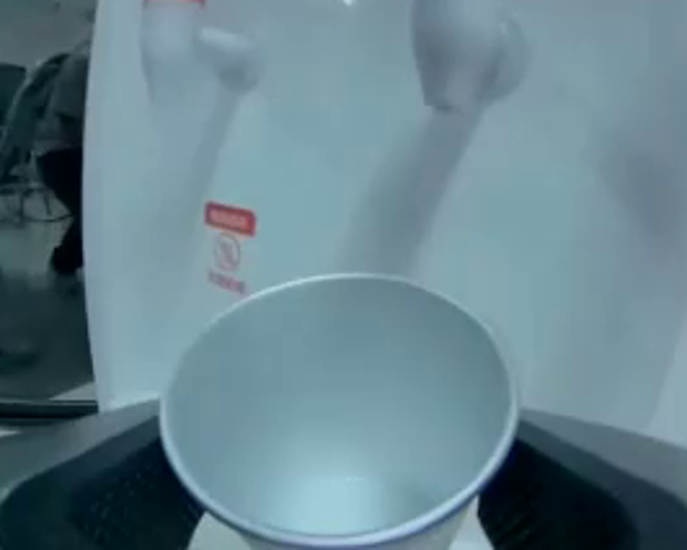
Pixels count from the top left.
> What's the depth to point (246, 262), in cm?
18.2 cm
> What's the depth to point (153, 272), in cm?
20.6 cm
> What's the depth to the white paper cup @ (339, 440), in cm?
10.9 cm
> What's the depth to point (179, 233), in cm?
19.8 cm
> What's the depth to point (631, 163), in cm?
9.8 cm
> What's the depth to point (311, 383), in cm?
10.6 cm
